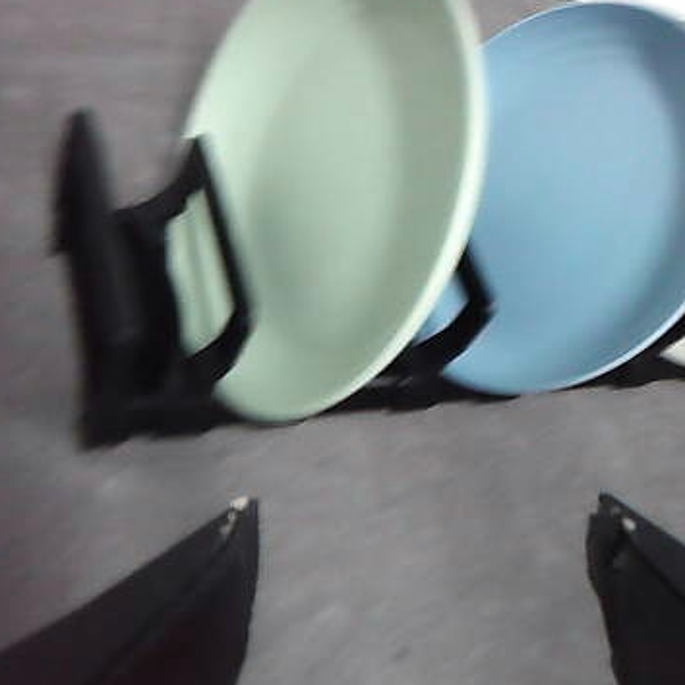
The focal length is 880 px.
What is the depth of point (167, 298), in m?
0.403
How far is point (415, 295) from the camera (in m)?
0.306
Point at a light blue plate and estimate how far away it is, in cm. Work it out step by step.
Pixel: (616, 134)
Edges: (580, 382), (625, 7)
Apparent size = sqrt((625 - 580)^2 + (382 - 7)^2) = 378 px
Actual size ≈ 18.7 cm
Depth = focal length * actual size / apparent size = 880 * 18.7 / 378 = 43.5 cm
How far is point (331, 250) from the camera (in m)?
0.379
